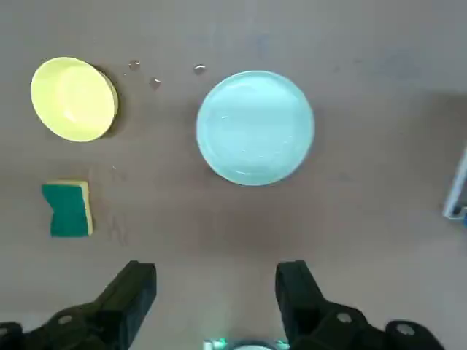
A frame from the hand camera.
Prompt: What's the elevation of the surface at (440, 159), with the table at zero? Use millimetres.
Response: 0

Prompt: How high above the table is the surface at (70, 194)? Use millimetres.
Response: 20

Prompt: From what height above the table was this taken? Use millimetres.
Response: 461

